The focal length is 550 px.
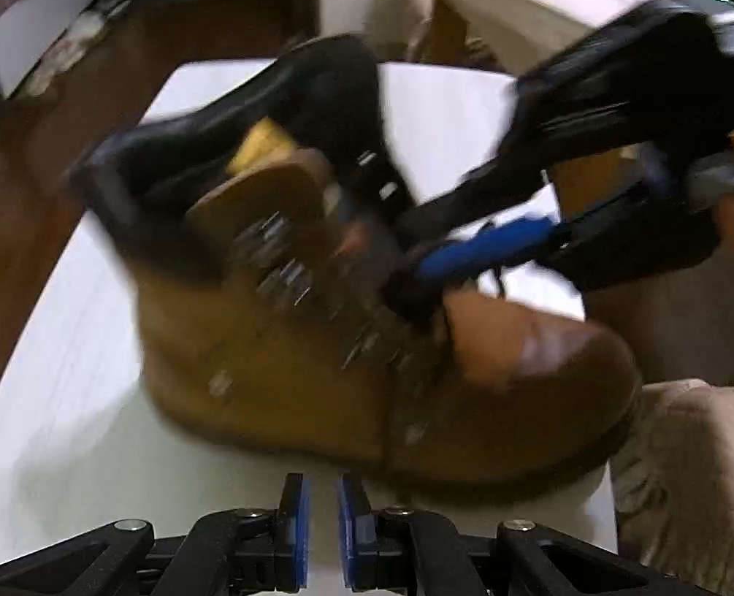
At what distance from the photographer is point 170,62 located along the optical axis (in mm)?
1973

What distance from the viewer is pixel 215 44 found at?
2075mm

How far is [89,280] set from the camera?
360 mm

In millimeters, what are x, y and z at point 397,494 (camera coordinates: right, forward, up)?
(17, 270, -101)

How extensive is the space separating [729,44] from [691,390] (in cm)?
60.1

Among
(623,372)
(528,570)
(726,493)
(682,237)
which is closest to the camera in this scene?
(528,570)

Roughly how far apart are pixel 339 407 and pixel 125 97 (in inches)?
77.40

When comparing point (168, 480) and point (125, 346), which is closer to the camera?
point (168, 480)

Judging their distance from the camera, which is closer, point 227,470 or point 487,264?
point 487,264

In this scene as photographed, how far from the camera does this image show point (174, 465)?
273 mm

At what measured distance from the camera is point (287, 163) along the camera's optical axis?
0.152 meters

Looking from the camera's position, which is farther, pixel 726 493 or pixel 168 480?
pixel 726 493

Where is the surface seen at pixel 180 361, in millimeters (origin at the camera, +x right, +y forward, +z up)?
(-78, 217, -26)

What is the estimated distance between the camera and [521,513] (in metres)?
0.264

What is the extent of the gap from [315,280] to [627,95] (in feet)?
0.382

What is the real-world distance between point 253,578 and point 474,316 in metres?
0.181

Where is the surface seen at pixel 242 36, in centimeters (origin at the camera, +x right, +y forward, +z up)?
(-50.6, 212.1, 114.0)

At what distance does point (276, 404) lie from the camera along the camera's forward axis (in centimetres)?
22.2

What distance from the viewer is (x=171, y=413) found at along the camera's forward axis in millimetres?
257

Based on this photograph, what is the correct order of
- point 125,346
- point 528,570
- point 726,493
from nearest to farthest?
point 528,570 → point 125,346 → point 726,493

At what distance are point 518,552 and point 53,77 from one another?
97.20 inches

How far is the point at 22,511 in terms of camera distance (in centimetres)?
24.5

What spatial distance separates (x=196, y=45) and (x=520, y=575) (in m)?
2.412
